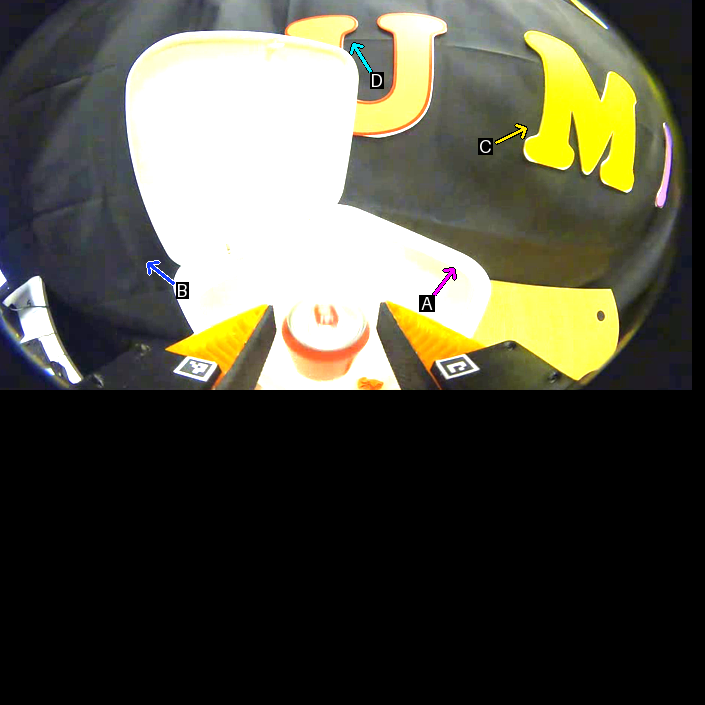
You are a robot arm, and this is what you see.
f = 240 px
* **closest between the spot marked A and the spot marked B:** spot marked A
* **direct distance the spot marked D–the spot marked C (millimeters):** 356
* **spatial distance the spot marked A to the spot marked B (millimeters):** 747
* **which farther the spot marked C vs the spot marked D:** spot marked D
